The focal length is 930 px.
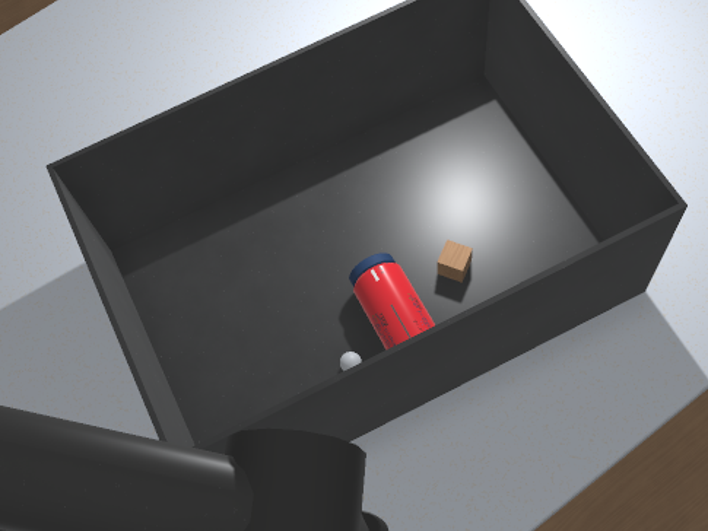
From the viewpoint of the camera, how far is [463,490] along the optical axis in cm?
109.3

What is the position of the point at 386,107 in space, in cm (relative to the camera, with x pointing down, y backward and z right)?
(-22.1, -129.9, 4.5)

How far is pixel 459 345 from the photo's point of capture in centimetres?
101.8

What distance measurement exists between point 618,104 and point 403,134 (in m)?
0.302

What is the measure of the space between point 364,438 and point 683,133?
607 millimetres

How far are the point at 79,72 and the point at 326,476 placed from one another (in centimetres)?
107.5

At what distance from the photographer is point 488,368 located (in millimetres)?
1144

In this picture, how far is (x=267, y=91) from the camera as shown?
1149 millimetres

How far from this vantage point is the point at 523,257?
3.992ft

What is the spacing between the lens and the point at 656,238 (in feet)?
3.380

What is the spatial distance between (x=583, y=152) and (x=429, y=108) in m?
0.262

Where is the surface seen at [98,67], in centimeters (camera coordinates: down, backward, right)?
(-30.4, -141.8, -39.2)

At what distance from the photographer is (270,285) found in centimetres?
122.9

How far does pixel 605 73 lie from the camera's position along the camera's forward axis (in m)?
1.337

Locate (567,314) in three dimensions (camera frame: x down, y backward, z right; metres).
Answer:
(0.058, -1.110, 0.254)

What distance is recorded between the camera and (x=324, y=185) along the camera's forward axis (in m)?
1.289
